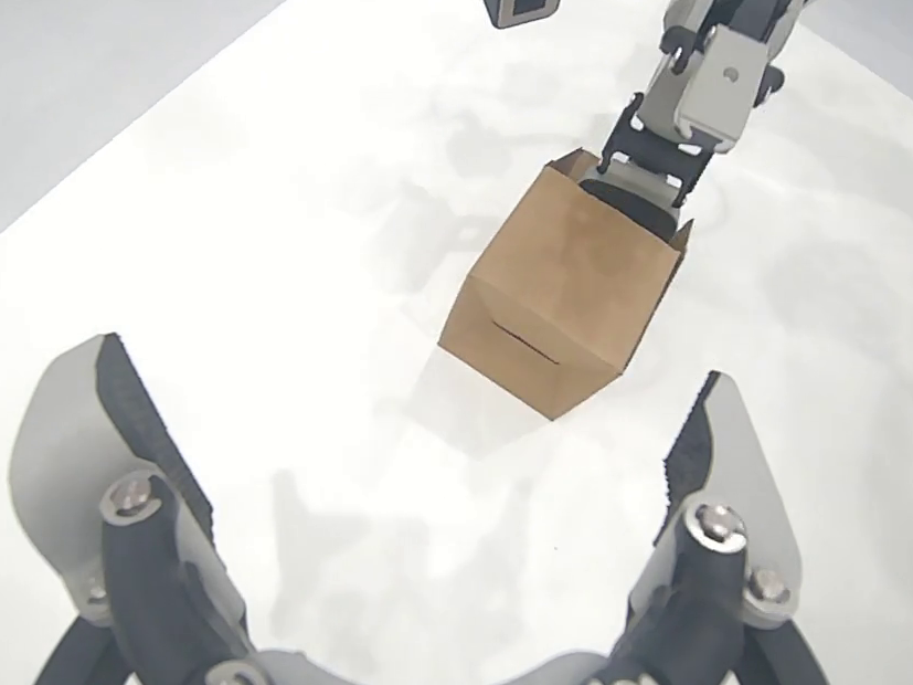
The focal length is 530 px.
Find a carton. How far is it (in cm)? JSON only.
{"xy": [550, 293], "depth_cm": 23.8}
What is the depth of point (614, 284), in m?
0.24
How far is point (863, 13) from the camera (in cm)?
168.6
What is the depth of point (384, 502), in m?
0.27
